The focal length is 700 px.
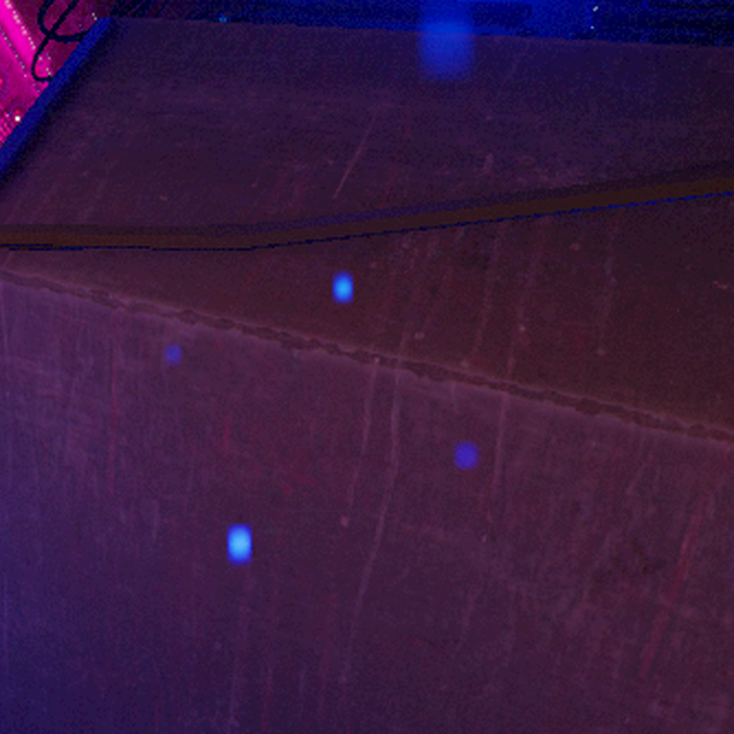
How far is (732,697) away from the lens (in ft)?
11.8

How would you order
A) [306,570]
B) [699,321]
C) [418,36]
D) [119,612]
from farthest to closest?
[418,36]
[119,612]
[306,570]
[699,321]

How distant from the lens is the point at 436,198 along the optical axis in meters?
4.39

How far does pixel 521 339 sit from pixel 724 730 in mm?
2212

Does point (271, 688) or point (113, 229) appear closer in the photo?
point (113, 229)

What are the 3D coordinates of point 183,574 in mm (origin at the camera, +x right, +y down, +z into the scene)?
(-1257, 1412, 4594)

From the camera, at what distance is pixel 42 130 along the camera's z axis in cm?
531

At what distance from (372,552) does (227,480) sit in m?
1.00

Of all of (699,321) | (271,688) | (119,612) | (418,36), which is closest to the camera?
(699,321)

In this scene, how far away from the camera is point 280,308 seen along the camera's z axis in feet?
13.4

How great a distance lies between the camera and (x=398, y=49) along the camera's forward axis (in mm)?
5191

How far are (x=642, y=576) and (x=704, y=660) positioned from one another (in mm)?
506

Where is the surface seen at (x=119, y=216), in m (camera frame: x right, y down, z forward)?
(-1.70, -1.02, 4.69)

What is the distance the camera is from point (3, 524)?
5.07 metres

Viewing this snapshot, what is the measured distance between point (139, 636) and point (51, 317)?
7.69ft

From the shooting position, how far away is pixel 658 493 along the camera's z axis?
352cm

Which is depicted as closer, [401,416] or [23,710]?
[401,416]

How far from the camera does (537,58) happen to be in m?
4.93

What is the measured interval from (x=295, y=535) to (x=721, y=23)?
16.3 feet

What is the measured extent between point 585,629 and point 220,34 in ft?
16.4

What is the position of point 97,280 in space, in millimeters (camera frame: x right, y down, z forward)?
(-1752, -553, 4410)

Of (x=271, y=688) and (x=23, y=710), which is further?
(x=23, y=710)

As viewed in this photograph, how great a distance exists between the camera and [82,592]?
4946 millimetres
